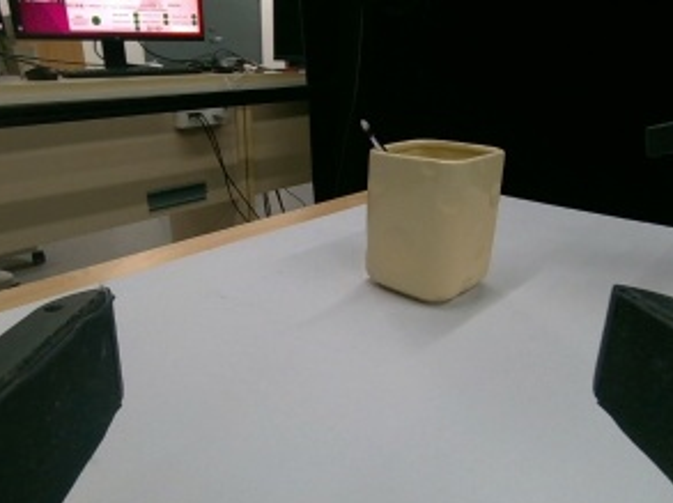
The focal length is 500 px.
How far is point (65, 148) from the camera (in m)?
1.35
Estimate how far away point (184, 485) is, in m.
0.22
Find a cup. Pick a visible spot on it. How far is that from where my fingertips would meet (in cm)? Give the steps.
Where the fingertips would meet: at (346, 309), depth ≈ 11.4 cm
Cup: at (432, 217), depth ≈ 34.8 cm
Forward = object depth − fingertip depth = 34.8 − 11.4 = 23.4 cm
Right of the fingertips ≈ 8.0 cm
Down from the fingertips ≈ -4.9 cm
Total distance = √(forward² + right² + down²) = √(23.4² + 8.0² + (-4.9)²) = 25.2 cm
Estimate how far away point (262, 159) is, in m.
1.76
